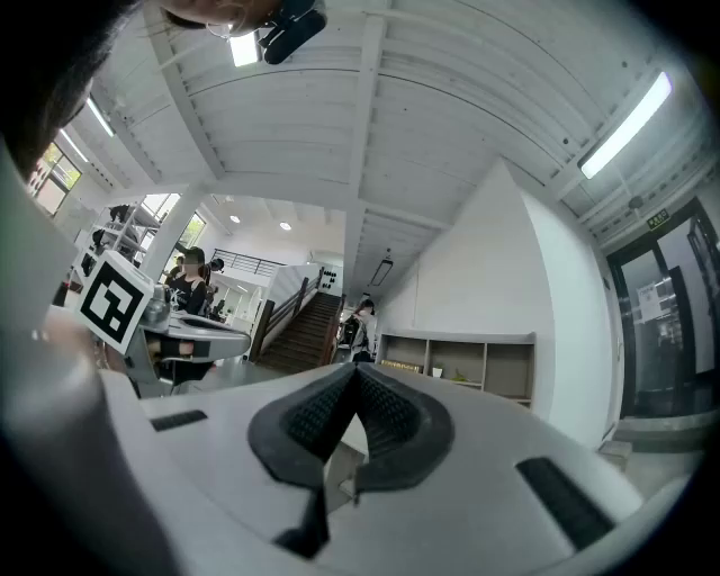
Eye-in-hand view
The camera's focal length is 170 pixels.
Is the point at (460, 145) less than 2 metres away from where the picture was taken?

yes

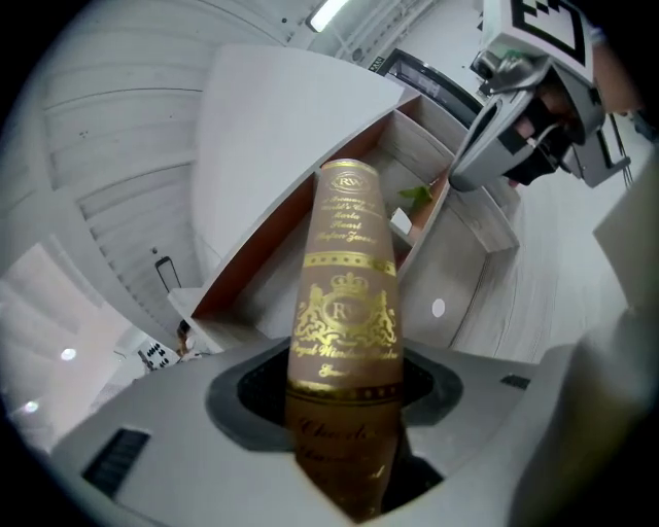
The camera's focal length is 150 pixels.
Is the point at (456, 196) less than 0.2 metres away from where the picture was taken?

no

